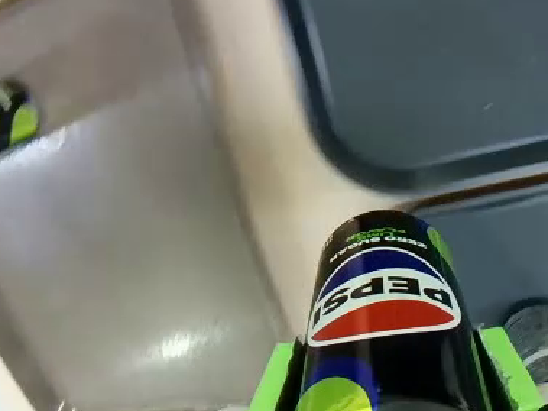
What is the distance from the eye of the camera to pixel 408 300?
12.5 cm

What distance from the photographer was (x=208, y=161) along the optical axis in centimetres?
33.9

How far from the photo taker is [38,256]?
0.402 meters

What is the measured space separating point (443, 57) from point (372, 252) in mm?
179

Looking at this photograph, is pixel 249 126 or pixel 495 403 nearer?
pixel 495 403

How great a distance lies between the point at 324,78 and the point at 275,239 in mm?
114

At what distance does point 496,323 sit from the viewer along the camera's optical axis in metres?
0.348

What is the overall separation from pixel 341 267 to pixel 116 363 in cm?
34.5

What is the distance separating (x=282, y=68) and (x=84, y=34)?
13.6cm

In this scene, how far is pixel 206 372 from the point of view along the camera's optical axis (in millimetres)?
417

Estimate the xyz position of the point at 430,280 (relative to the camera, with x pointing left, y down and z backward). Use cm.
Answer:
(-4.2, 2.0, -13.6)

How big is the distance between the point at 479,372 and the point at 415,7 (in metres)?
0.229

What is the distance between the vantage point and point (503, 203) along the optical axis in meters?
0.312

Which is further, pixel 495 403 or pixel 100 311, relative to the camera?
pixel 100 311

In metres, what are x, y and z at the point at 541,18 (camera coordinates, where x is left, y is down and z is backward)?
(-0.152, -0.112, -0.262)

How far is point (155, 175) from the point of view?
0.351m

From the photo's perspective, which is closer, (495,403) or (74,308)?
(495,403)

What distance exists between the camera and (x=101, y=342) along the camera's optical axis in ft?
1.397

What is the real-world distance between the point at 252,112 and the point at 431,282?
0.691 feet

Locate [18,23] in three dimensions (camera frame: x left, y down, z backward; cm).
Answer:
(18.4, -12.6, -32.6)

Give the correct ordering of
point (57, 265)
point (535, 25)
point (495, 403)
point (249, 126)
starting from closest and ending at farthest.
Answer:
1. point (495, 403)
2. point (535, 25)
3. point (249, 126)
4. point (57, 265)

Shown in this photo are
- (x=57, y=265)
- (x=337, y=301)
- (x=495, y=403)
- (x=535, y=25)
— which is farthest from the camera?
(x=57, y=265)

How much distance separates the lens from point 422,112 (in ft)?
0.982
